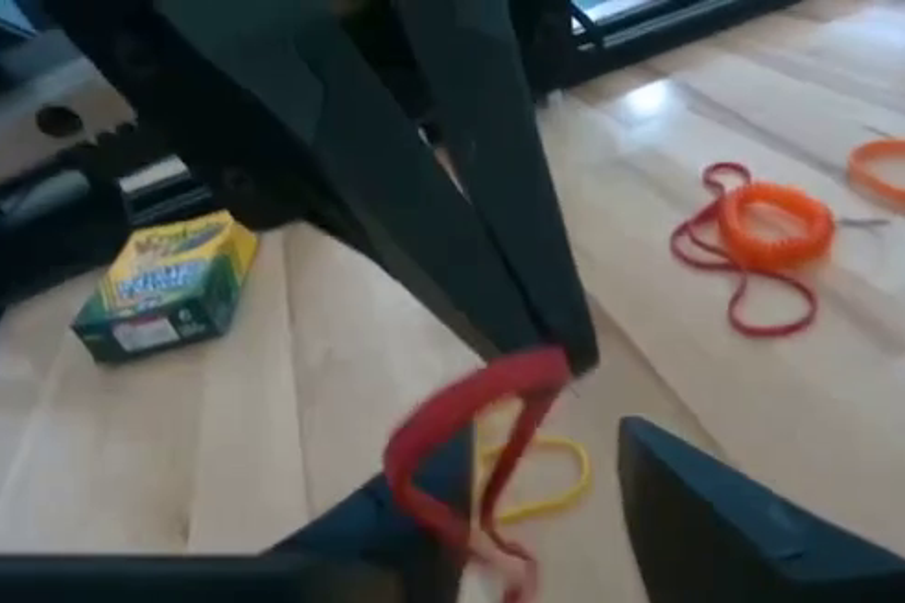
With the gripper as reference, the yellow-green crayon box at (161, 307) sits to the left.
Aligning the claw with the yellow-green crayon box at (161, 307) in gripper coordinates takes 7.3 inches left and 1.5 inches down.
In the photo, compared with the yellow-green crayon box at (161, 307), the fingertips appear lower.
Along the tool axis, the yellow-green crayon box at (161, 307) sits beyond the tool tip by 7.6 inches.
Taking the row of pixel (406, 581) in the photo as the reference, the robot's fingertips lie above it.
